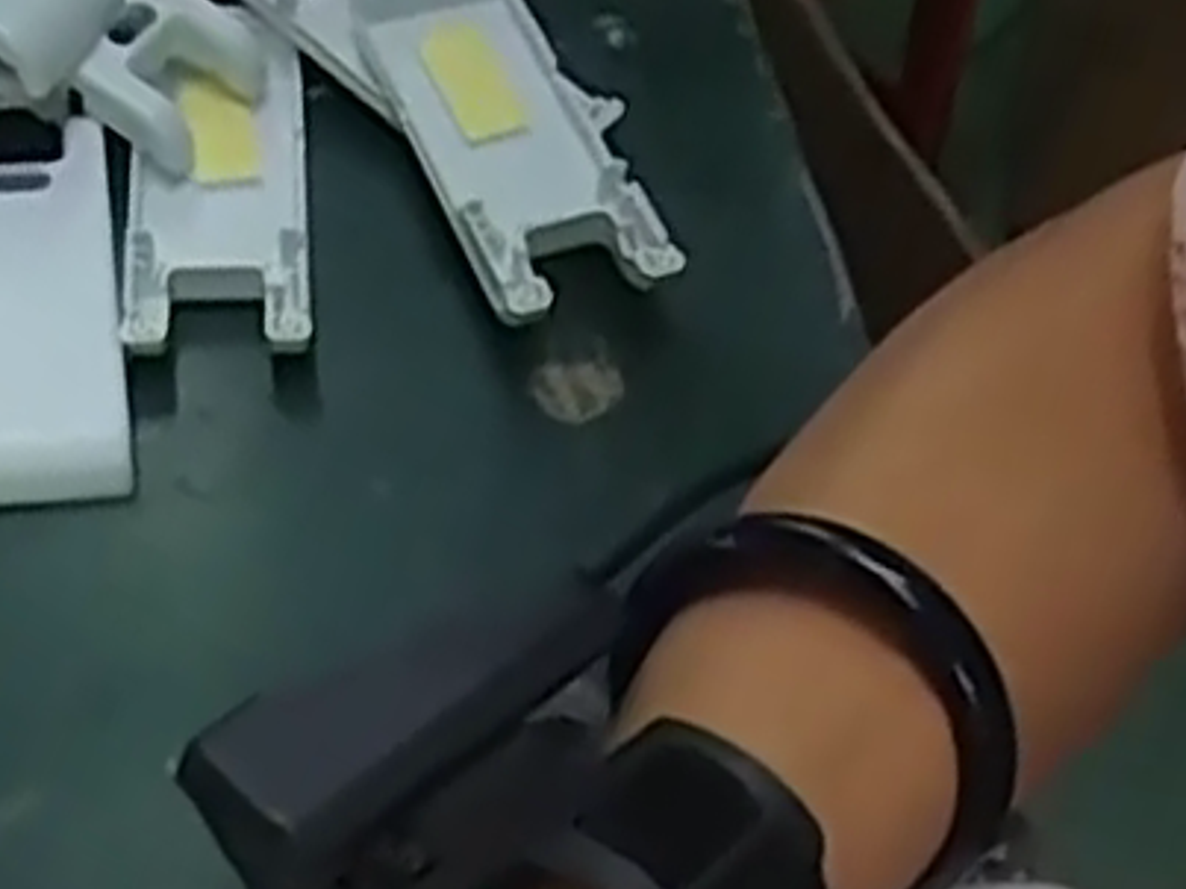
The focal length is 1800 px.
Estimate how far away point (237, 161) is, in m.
0.40
